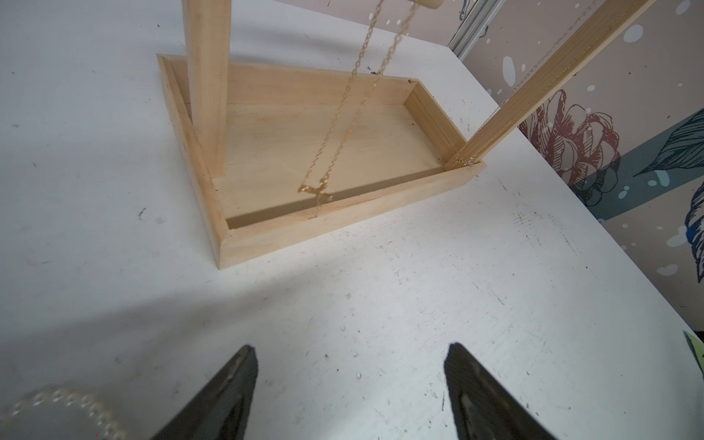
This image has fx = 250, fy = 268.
Give an estimate of the distance between the surface at (624,91) and the surface at (114,116). Measure in millimetres. Answer: Roughly 724 millimetres.
Of the surface at (88,349) and the surface at (114,116), which is a longer way from the camera? Answer: The surface at (114,116).
Tell me how far into the scene the surface at (624,91) sits, measured from the camera. Measure in millimetres. Answer: Roughly 439 millimetres.
Is the surface at (519,45) less than 900 millimetres from the camera? Answer: Yes.
I want to know how far the surface at (161,254) is from the surface at (88,349). Measure in millimetres. Answer: Roughly 51 millimetres.
Please report the distance between the lens and the surface at (603,174). Measure in millimetres. Answer: Roughly 489 millimetres.
Check: the surface at (363,360) nearer than 320 millimetres to camera? Answer: Yes.
From the camera, how far is the surface at (161,254)? Measure in millimetres. Answer: Roughly 151 millimetres.
